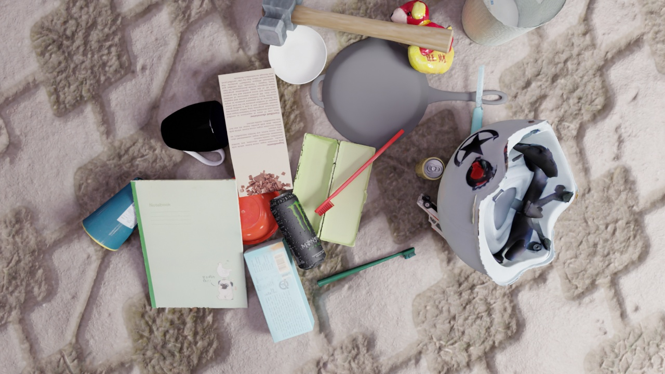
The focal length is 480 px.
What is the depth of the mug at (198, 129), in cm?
84.7
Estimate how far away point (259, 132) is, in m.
0.798
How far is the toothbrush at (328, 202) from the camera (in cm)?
84.4
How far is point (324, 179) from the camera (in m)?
0.854
